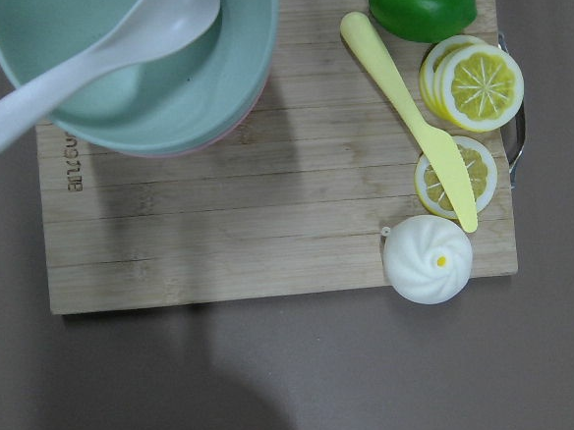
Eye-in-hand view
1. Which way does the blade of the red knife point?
The knife is yellow; its blade points toward the bottom right.
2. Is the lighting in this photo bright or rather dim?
Rather dim, with soft shadows.
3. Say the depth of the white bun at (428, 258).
11.3 in from the camera.
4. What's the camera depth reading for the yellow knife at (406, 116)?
I'd say 12.5 in.
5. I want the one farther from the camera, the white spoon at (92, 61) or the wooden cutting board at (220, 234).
the wooden cutting board
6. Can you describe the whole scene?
A wooden board lies on a dark, plain surface, with a bowl and a pale spoon at its upper left. On the right side are a knife, several lemon slices, a green object cut off by the top edge, and a white swirled bun-like item at the board's lower edge.
